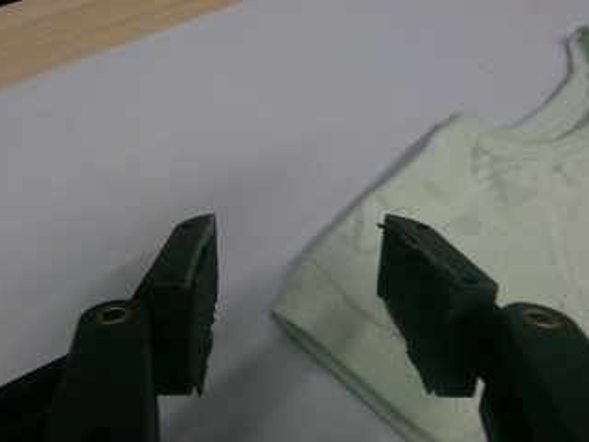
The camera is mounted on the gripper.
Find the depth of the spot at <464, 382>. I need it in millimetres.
75 mm.

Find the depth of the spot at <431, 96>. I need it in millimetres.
183 mm.

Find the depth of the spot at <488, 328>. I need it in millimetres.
70 mm.

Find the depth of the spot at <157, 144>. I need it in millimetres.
150 mm.

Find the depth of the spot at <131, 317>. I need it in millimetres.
65 mm.

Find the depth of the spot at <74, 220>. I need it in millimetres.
129 mm.

